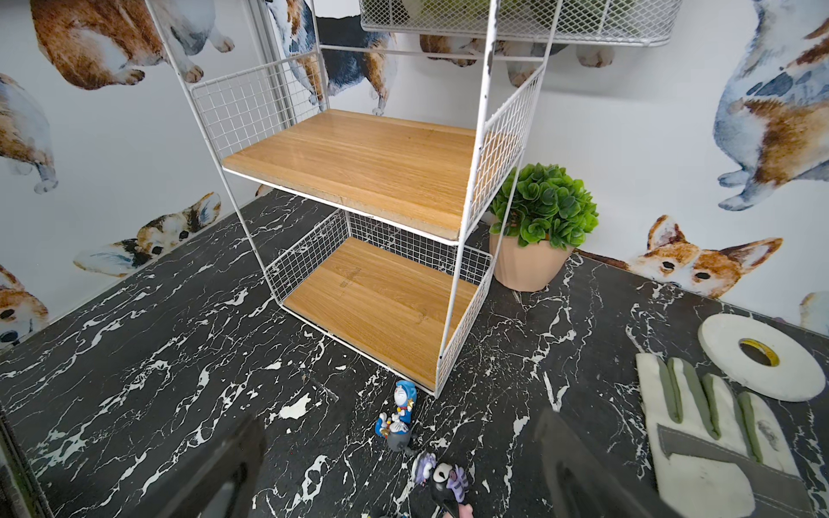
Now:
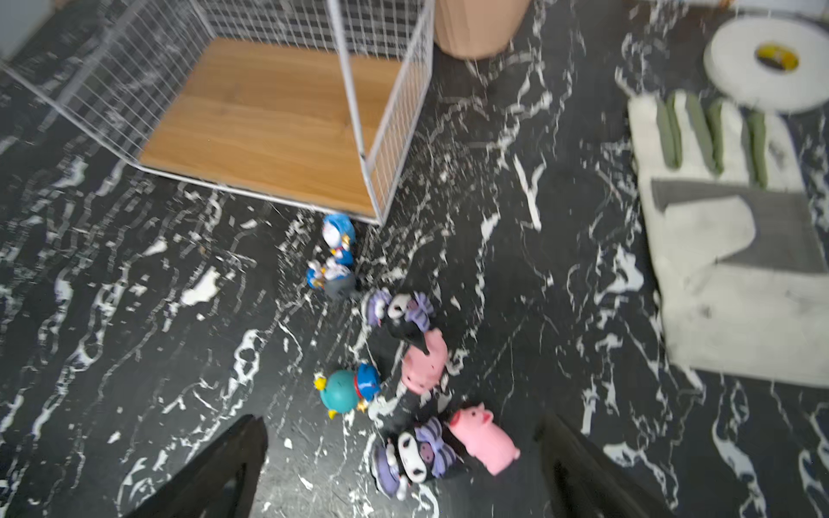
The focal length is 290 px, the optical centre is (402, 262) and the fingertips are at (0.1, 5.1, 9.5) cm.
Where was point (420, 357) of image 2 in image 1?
out of view
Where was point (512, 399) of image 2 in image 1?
out of view
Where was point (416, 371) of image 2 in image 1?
out of view
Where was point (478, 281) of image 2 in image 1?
[507, 471]
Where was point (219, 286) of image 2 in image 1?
[308, 410]
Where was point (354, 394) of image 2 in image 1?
out of view
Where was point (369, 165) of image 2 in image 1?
[443, 355]
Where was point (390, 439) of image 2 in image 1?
out of view
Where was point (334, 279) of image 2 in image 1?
[396, 433]
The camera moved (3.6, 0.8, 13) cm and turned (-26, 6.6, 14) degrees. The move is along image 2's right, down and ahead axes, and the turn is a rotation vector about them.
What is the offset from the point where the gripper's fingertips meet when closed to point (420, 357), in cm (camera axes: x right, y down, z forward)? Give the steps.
Same point in image 1: out of view, so can't triangulate
Depth: about 22.5 cm
Right of the camera: about 1.4 cm
Down from the camera: about 6.9 cm
Offset = (right, down, depth) - fingertips = (1.4, 6.9, 22.5) - (0.1, 5.1, 9.5) = (1.3, 1.8, 13.0) cm
Between the fingers? no
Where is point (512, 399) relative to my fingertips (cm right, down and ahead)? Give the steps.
Same point in image 1: out of view, so can't triangulate
Depth: about 23.5 cm
Right of the camera: about 8.9 cm
Down from the camera: about 10.4 cm
Offset = (right, down, depth) - fingertips = (8.9, 10.4, 23.5) - (0.1, 5.1, 9.5) = (8.8, 5.3, 14.0) cm
Between the fingers? no
